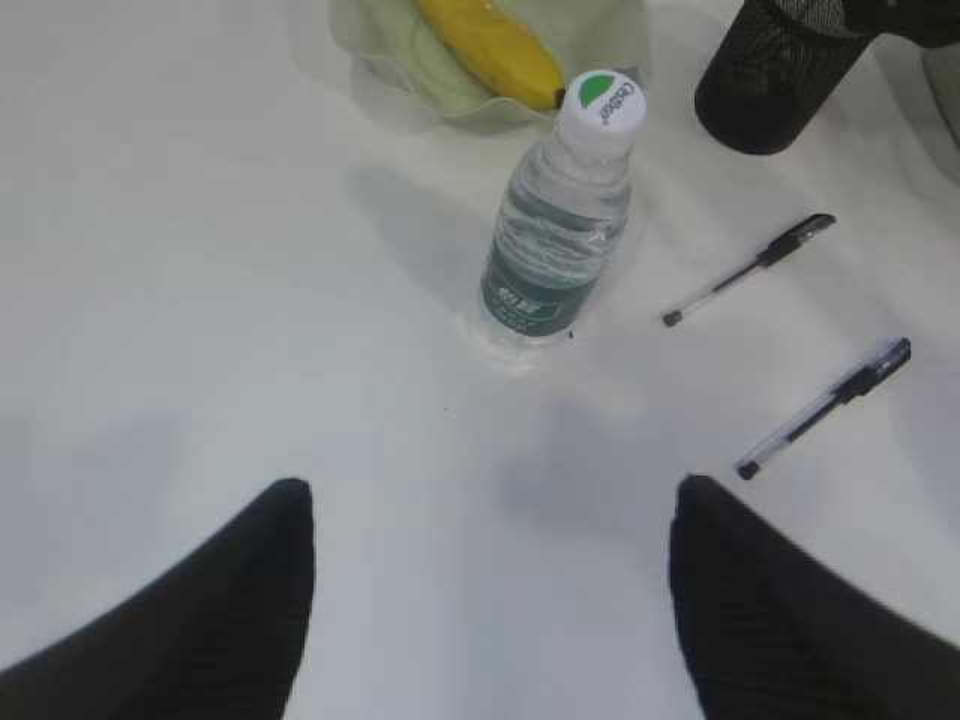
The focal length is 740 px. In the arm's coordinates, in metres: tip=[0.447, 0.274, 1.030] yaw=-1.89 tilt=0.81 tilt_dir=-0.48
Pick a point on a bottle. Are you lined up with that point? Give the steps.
Bottle: pixel (561, 221)
Spot straight below the gripper: (394, 626)
Offset right in the picture ~ 0.056 m
Offset up in the picture ~ 0.160 m
Picture right, in the arm's axes = (cos(yaw), sin(yaw)) = (cos(-1.89), sin(-1.89)) = (-0.314, -0.949)
Picture up, in the arm's axes = (-sin(yaw), cos(yaw)) = (0.949, -0.314)
Move = offset right * picture right + offset up * picture up = 0.056 * (-0.314, -0.949) + 0.160 * (0.949, -0.314) = (0.134, -0.103) m
Goal = tip + move = (0.447, 0.274) + (0.134, -0.103) = (0.581, 0.171) m
Distance to move = sqrt(0.134**2 + (-0.103)**2) = 0.169 m
Lined up (within 0.02 m)? 0.169 >= 0.02, so no
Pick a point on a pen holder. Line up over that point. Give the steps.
Pen holder: pixel (785, 53)
Spot straight below the gripper: (394, 626)
Offset right in the picture ~ 0.211 m
Offset up in the picture ~ 0.323 m
Picture right, in the arm's axes = (cos(yaw), sin(yaw)) = (cos(-1.89), sin(-1.89)) = (-0.314, -0.949)
Picture up, in the arm's axes = (-sin(yaw), cos(yaw)) = (0.949, -0.314)
Move = offset right * picture right + offset up * picture up = 0.211 * (-0.314, -0.949) + 0.323 * (0.949, -0.314) = (0.240, -0.302) m
Goal = tip + move = (0.447, 0.274) + (0.240, -0.302) = (0.687, -0.028) m
Distance to move = sqrt(0.240**2 + (-0.302)**2) = 0.386 m
Lined up before the move (within 0.02 m)? 0.386 >= 0.02, so no
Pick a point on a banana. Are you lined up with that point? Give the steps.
Banana: pixel (488, 41)
Spot straight below the gripper: (394, 626)
Offset right in the picture ~ 0.036 m
Offset up in the picture ~ 0.343 m
Picture right, in the arm's axes = (cos(yaw), sin(yaw)) = (cos(-1.89), sin(-1.89)) = (-0.314, -0.949)
Picture up, in the arm's axes = (-sin(yaw), cos(yaw)) = (0.949, -0.314)
Move = offset right * picture right + offset up * picture up = 0.036 * (-0.314, -0.949) + 0.343 * (0.949, -0.314) = (0.314, -0.142) m
Goal = tip + move = (0.447, 0.274) + (0.314, -0.142) = (0.761, 0.132) m
Distance to move = sqrt(0.314**2 + (-0.142)**2) = 0.345 m
Lined up (within 0.02 m)? 0.345 >= 0.02, so no
